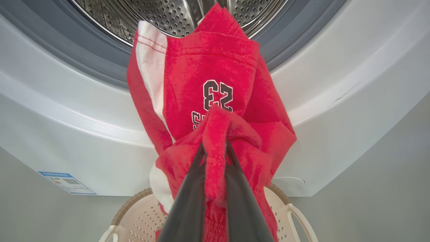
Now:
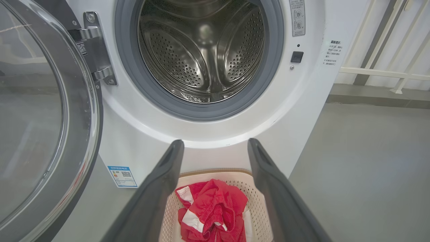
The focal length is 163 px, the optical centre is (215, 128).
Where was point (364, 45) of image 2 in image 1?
out of view
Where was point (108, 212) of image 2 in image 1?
[59, 228]
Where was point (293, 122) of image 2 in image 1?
[352, 100]
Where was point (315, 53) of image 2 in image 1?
out of view
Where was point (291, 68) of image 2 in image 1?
out of view
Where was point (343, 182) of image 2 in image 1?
[385, 176]
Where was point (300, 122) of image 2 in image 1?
[368, 100]
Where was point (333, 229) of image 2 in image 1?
out of view
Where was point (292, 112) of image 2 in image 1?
[357, 78]
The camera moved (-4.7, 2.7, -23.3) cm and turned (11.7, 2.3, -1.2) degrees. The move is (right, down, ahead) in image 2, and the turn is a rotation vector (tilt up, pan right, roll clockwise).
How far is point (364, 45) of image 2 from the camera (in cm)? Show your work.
Same point in image 1: out of view, so can't triangulate
Estimated depth ≈ 117.5 cm
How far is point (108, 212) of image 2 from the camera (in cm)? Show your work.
Same point in image 1: (59, 228)
Lens distortion: too large to triangulate
Estimated depth ≈ 54.4 cm
